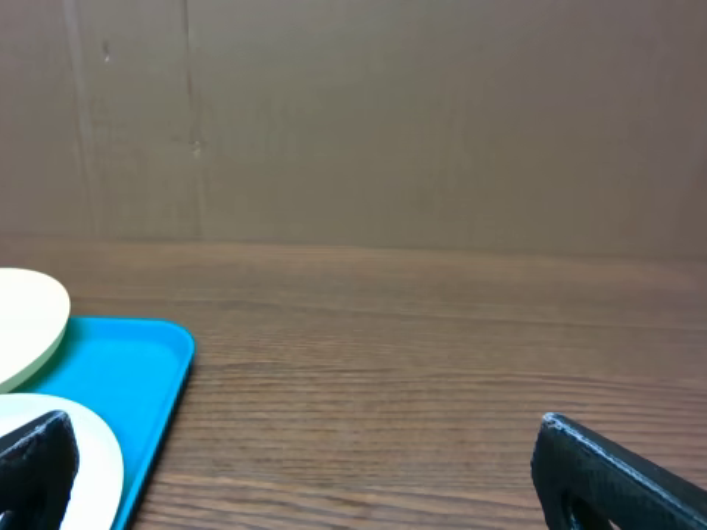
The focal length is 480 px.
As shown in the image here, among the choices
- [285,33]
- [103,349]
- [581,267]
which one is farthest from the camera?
[581,267]

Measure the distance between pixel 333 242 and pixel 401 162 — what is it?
0.134 m

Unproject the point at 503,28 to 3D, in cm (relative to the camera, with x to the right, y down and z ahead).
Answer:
(16.3, -26.1, 54.3)

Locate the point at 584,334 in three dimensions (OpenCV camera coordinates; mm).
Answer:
(217, 66, 477)

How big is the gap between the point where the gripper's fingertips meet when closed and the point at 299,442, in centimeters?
25.1

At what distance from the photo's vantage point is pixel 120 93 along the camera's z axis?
55.3 cm

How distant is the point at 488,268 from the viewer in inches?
23.49

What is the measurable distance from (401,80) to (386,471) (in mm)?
428

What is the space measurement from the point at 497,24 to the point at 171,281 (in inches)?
18.10

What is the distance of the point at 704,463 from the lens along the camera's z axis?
343 mm

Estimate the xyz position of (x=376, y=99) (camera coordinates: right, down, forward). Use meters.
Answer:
(0.026, -0.195, 0.568)

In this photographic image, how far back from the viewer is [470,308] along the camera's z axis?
1.671ft

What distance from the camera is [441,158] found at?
0.598 m

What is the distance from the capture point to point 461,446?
0.337 metres

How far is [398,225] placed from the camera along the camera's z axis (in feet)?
2.074

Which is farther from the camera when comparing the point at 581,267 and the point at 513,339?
the point at 581,267

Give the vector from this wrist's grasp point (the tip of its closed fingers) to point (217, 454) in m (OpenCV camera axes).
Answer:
(-0.081, 0.092, 0.218)

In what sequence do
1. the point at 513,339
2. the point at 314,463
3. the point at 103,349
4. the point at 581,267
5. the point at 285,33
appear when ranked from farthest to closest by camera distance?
the point at 581,267 > the point at 285,33 > the point at 513,339 > the point at 103,349 > the point at 314,463

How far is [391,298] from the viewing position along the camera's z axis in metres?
0.518

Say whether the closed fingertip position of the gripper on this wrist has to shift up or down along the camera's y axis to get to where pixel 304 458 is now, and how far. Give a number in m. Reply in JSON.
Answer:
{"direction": "down", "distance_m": 0.095}

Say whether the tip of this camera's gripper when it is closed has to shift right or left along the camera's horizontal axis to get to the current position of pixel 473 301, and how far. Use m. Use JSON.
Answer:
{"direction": "right", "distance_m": 0.136}

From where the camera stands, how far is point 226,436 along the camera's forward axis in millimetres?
327

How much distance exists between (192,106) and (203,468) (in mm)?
430

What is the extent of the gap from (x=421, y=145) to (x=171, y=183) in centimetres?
32.1

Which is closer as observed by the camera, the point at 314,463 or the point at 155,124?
the point at 314,463

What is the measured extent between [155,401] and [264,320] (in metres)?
0.140

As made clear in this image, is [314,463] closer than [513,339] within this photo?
Yes
